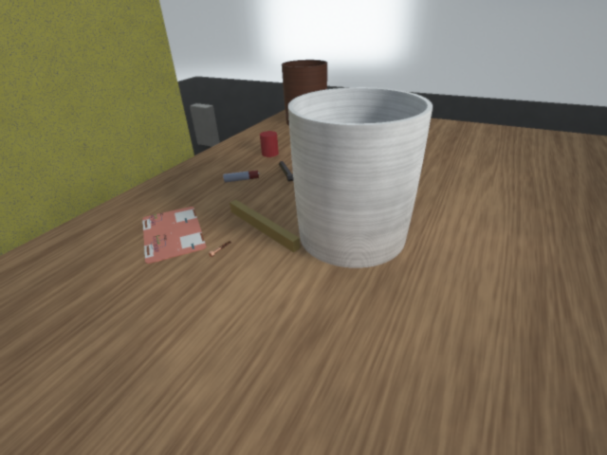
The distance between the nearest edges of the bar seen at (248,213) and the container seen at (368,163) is 0.3 centimeters.
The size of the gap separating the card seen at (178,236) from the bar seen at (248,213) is 3.6 centimeters.
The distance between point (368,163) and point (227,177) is 24.1 centimeters.
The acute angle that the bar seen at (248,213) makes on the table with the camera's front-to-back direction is 42 deg.
